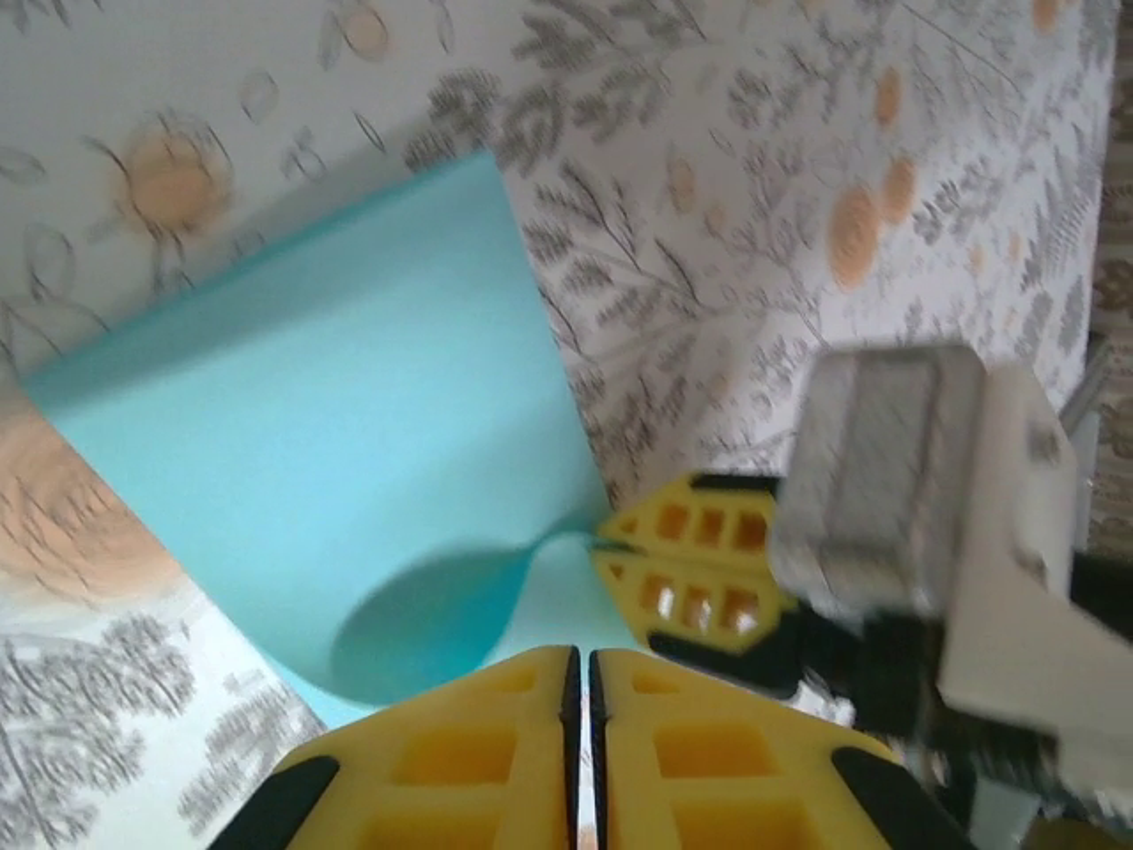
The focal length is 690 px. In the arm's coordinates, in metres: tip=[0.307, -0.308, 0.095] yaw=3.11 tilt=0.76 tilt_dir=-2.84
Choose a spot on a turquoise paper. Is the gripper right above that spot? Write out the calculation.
Turquoise paper: at (340, 425)
Going straight down, the gripper lands at: (341, 526)
Error right in the picture ≈ 0.001 m
Error up in the picture ≈ 0.023 m
Picture right, in the arm's axes = (cos(yaw), sin(yaw)) = (cos(3.11), sin(3.11)) = (-1.000, 0.032)
Picture up, in the arm's axes = (-sin(yaw), cos(yaw)) = (-0.032, -1.000)
Move = error right × picture right + error up × picture up = 0.001 × (-1.000, 0.032) + 0.023 × (-0.032, -1.000) = (-0.002, -0.023) m
Target = tip + move = (0.307, -0.308) + (-0.002, -0.023) = (0.305, -0.331) m
Length of the move = √((-0.002)² + (-0.023)²) = 0.023 m
Lined up (within 0.02 m)? 0.023 ≥ 0.02, so no
